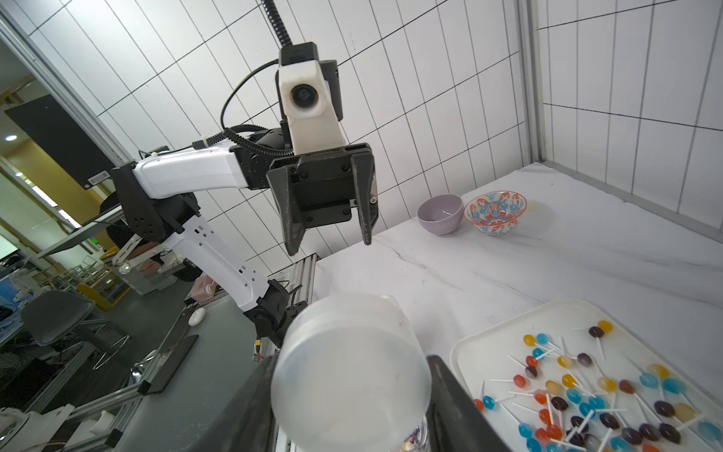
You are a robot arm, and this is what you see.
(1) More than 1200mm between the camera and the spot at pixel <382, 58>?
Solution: no
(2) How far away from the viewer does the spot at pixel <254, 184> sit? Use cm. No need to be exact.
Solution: 35cm
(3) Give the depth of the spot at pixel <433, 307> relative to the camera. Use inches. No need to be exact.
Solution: 20in
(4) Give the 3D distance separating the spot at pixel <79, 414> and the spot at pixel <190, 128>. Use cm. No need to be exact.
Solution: 80cm
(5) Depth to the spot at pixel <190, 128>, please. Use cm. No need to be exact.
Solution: 65cm
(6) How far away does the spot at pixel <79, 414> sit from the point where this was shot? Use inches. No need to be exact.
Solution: 28in
